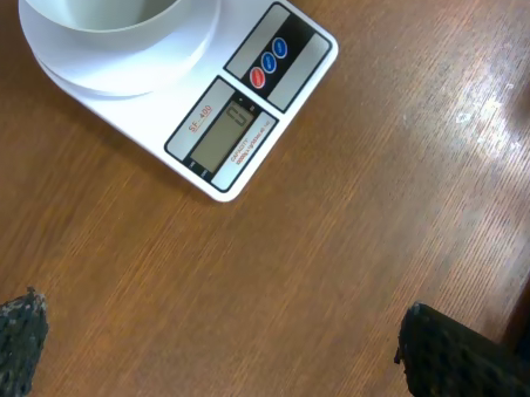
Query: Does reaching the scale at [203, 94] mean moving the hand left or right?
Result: Left
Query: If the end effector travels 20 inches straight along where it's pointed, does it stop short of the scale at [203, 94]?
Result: No
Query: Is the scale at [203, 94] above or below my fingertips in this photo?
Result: Above
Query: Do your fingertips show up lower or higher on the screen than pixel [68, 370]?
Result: Higher
